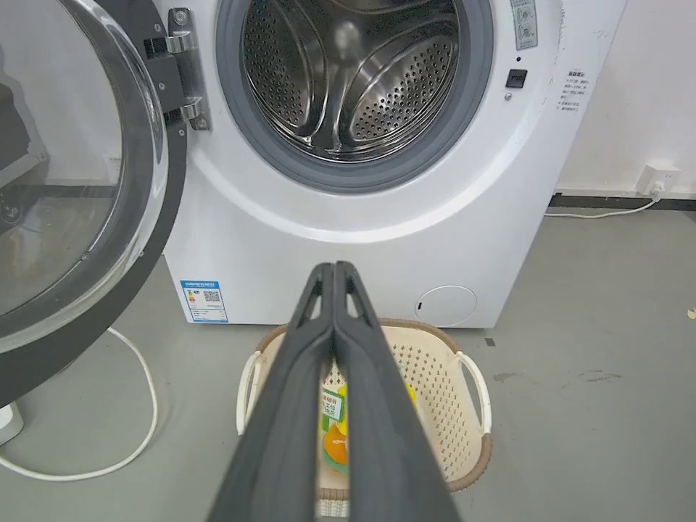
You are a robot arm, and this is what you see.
(1) Quick one: how much further out is the surface at x=520, y=183 than the surface at x=544, y=83?
A. 7 cm B. 4 cm
Solution: A. 7 cm
(2) Is it the case that the surface at x=668, y=399 is closer to the camera than the surface at x=639, y=265?
A. Yes B. No
Solution: A. Yes
(3) Between the surface at x=454, y=142 and the surface at x=655, y=301, which is further from where the shot was taken?
A. the surface at x=655, y=301 B. the surface at x=454, y=142
Solution: A. the surface at x=655, y=301
(4) Compute the depth of the surface at x=610, y=480 in camera coordinates.
A. 24 cm B. 246 cm C. 114 cm D. 53 cm
Solution: D. 53 cm
